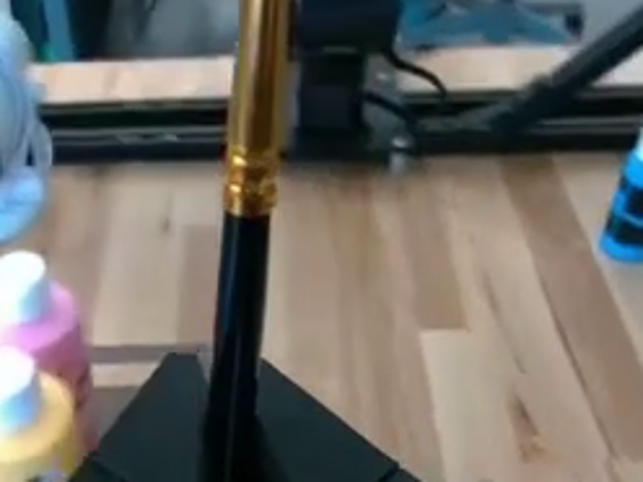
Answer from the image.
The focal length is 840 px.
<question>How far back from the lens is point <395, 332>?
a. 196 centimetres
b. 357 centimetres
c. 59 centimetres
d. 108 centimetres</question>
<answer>c</answer>
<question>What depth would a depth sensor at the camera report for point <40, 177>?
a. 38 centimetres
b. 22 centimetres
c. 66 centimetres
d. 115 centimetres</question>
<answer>c</answer>
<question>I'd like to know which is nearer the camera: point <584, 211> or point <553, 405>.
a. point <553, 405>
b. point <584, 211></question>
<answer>a</answer>
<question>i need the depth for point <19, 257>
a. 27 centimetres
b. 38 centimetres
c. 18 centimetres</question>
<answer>b</answer>
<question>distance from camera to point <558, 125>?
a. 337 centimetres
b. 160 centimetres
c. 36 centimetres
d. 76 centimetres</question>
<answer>d</answer>
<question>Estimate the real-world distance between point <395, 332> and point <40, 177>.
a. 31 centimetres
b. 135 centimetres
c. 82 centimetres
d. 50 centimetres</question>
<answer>a</answer>
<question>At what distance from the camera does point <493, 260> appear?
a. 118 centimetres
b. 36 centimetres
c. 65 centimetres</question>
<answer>c</answer>
